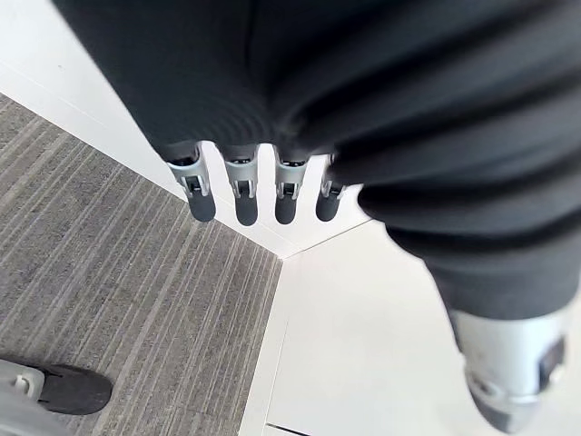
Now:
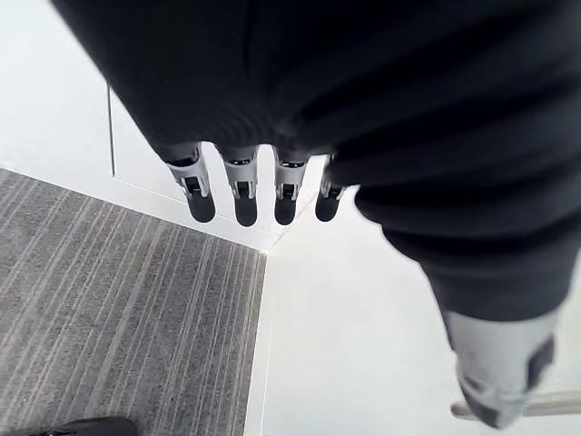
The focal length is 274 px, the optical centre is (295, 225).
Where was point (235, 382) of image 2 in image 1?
[242, 372]
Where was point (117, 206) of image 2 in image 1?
[164, 190]
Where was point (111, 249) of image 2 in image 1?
[154, 231]
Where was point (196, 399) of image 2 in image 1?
[209, 381]
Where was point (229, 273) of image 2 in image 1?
[250, 273]
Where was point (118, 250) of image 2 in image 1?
[160, 233]
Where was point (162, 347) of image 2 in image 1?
[188, 330]
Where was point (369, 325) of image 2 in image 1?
[399, 363]
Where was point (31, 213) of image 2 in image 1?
[86, 181]
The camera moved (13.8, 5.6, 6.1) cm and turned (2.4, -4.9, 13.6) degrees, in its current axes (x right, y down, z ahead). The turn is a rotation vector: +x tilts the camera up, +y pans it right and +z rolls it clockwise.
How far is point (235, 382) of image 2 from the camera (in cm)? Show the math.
Match in image 1: (242, 372)
Lens distortion: small
With the camera's turn undone = (242, 372) rotated by (-2.4, 4.9, -13.6) degrees = (303, 392)
Disparity in x = 303 - 235 = 68 px
Pixels from centre = 303 - 295 = 8 px
Depth = (focal length * move right - pixels from centre * move ahead) / disparity = (274 * 13.8 - 8 * 6.1) / 68 = (3781.2 - 48.8) / 68 = 3732.4 / 68 = 54.9 cm
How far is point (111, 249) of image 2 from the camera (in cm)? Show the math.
Match in image 1: (154, 231)
Lens distortion: small
With the camera's turn undone = (154, 231) rotated by (-2.4, 4.9, -13.6) degrees = (188, 271)
Disparity in x = 188 - 111 = 77 px
Pixels from centre = 188 - 295 = -107 px
Depth = (focal length * move right - pixels from centre * move ahead) / disparity = (274 * 13.8 - (-107) * 6.1) / 77 = (3781.2 - (-652.7)) / 77 = 4433.9 / 77 = 57.6 cm
